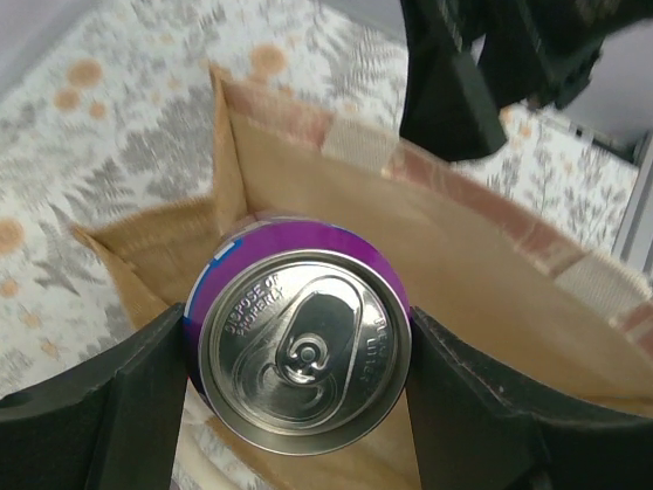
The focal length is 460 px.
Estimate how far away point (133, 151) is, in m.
0.514
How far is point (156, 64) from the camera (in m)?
0.551
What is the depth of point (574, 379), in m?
0.292
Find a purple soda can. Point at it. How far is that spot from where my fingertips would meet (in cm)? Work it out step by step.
Where the fingertips would meet: at (297, 312), depth ≈ 14.9 cm
Purple soda can: at (297, 325), depth ≈ 11.1 cm
Forward = object depth − fingertip depth = 11.1 − 14.9 = -3.8 cm
Right of the fingertips ≈ 0.1 cm
Down from the fingertips ≈ -0.2 cm
Distance = √(forward² + right² + down²) = √((-3.8)² + 0.1² + (-0.2)²) = 3.8 cm
